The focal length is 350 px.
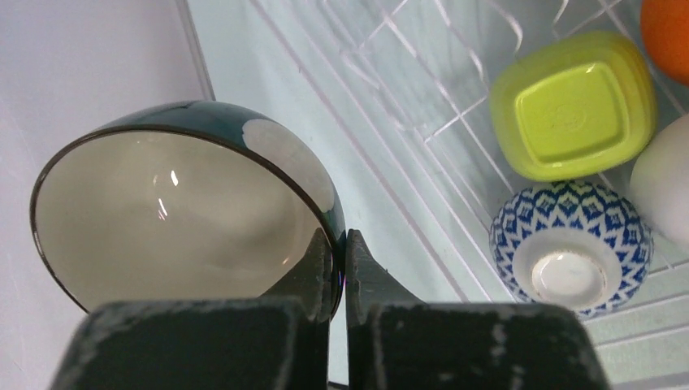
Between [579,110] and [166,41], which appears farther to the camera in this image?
[166,41]

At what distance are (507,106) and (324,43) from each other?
0.217 meters

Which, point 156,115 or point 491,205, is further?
point 491,205

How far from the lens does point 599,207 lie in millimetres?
249

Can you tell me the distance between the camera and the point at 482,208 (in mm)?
347

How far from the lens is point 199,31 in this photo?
1.516 ft

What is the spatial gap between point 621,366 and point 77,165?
1.457 ft

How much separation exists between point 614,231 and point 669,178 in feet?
0.153

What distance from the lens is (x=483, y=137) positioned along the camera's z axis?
327mm

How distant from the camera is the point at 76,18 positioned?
1.354 ft

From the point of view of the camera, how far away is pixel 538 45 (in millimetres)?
286

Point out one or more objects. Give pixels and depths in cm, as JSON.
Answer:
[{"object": "glossy teal-and-white bowl", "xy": [171, 219], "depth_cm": 16.5}]

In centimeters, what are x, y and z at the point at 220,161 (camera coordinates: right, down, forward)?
(-5.5, -1.5, 15.2)

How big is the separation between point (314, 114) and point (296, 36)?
0.087 metres

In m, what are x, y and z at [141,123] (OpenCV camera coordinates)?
(-0.062, -0.022, 0.106)

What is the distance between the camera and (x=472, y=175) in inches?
13.47

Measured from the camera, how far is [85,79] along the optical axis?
0.415 metres

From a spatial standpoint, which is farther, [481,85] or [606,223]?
[481,85]
